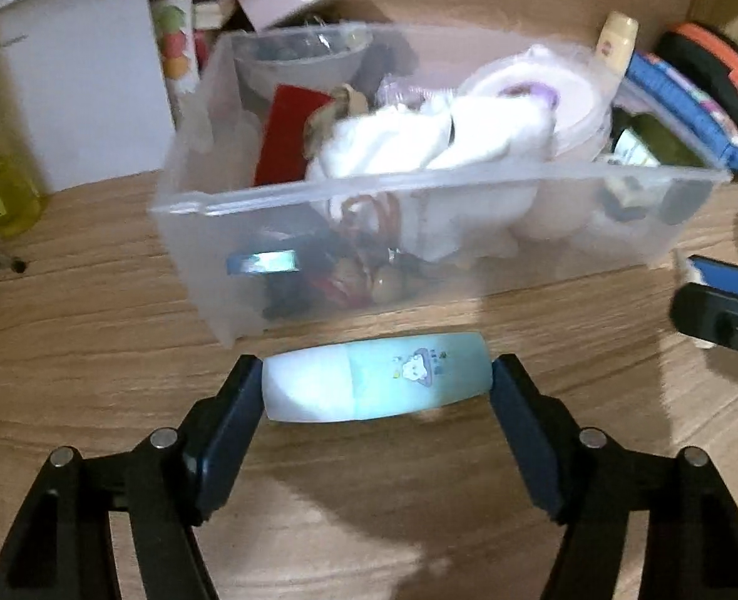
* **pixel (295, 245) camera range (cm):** 11
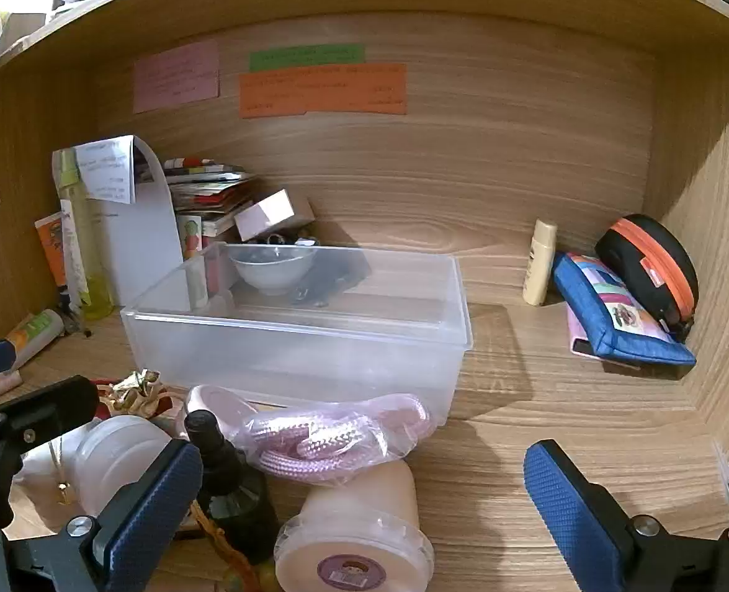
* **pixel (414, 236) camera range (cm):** 47
